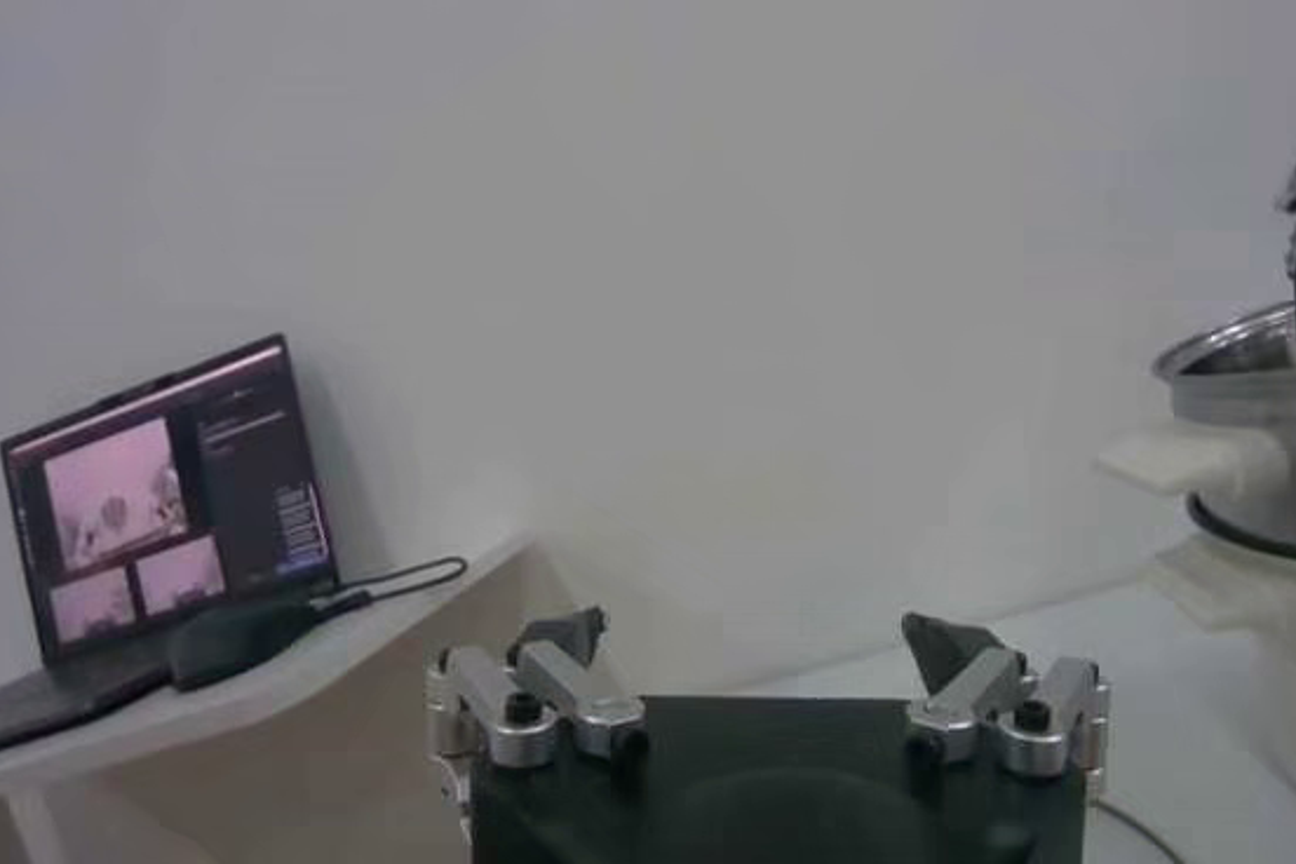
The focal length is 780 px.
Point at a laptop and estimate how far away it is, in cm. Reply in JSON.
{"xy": [163, 484], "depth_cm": 76.6}
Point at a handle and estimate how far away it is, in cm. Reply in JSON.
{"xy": [1179, 456], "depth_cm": 31.3}
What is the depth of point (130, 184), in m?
0.781
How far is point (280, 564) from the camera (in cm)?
73.5
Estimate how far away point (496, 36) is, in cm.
70.4
